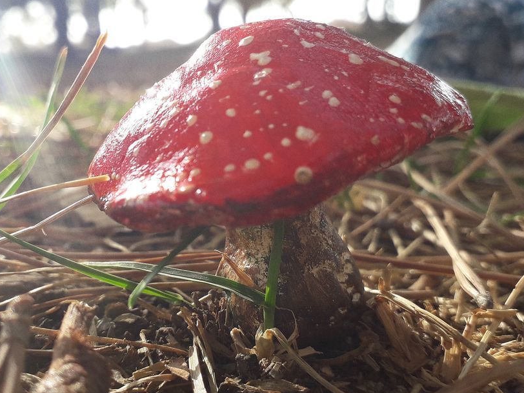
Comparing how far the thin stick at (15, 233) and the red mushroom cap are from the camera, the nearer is the red mushroom cap.
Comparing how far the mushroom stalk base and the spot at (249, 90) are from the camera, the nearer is the spot at (249, 90).
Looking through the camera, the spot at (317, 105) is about 11.9 centimeters away.
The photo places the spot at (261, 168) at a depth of 11.1 centimeters.
